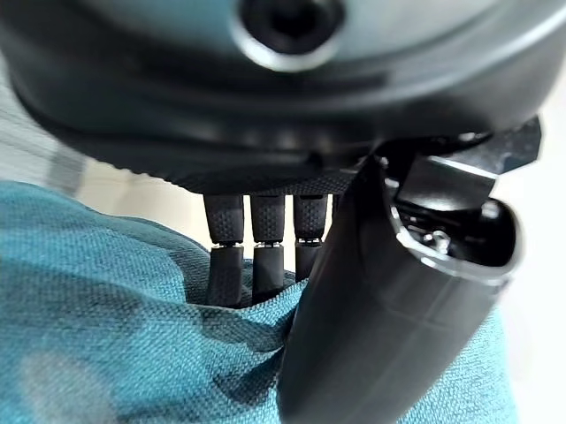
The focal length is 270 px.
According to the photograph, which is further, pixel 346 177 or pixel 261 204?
pixel 261 204

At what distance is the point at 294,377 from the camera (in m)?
0.084

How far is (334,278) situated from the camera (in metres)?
0.071

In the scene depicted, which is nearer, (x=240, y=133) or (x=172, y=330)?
(x=240, y=133)

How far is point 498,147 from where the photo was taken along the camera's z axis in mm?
61

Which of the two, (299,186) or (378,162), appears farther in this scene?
(299,186)

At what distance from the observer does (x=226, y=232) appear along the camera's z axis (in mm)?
123

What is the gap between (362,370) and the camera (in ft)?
0.232

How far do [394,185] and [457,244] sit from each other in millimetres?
22

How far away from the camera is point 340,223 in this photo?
0.072 meters

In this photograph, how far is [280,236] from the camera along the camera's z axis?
13.7 centimetres

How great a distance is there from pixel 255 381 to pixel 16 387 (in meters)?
0.074

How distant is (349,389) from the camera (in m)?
0.075

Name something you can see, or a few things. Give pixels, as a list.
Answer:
- blue cushion [116, 336]

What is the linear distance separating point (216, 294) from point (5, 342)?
6.7 cm

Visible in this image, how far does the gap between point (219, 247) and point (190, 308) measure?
42 millimetres

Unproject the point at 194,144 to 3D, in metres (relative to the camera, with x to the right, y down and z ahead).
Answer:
(-0.024, -0.018, 0.063)

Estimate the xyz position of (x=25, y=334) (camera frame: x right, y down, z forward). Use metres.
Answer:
(-0.088, 0.036, 0.086)
